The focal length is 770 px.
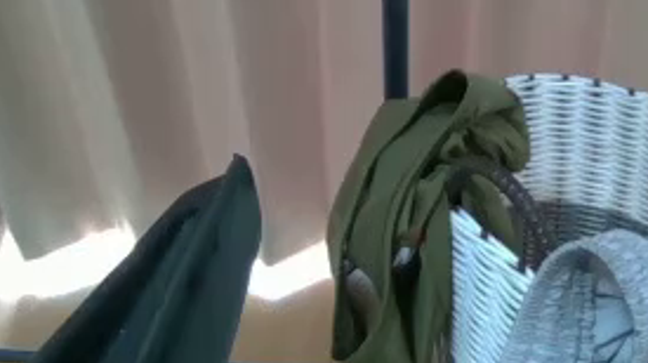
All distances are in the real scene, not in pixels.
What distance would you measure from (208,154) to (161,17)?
20.4 centimetres

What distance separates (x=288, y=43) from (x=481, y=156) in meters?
0.559

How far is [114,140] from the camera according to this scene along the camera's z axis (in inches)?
43.59

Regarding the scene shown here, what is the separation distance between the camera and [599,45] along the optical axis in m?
0.986

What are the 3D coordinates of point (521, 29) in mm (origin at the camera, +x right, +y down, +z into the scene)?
(258, -199, 983)

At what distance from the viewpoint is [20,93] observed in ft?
3.567

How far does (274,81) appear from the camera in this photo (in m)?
1.048

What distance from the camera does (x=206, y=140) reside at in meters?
1.122

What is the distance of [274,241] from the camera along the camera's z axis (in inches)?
45.07

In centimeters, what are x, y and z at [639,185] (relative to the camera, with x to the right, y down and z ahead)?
(31.1, 0.2, 71.7)

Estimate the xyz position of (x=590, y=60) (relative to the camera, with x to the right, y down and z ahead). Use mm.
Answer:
(356, -164, 993)

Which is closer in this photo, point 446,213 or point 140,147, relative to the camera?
point 446,213

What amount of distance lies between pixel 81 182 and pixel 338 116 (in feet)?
1.237

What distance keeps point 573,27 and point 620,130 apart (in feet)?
1.010

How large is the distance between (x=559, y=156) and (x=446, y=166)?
0.306 meters

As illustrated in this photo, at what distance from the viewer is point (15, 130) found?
1117 millimetres

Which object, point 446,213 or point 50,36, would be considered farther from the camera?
point 50,36

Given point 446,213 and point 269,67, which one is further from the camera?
point 269,67

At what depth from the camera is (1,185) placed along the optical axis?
1.140 m

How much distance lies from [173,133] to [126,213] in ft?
0.452

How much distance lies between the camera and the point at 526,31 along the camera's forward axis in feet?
3.220
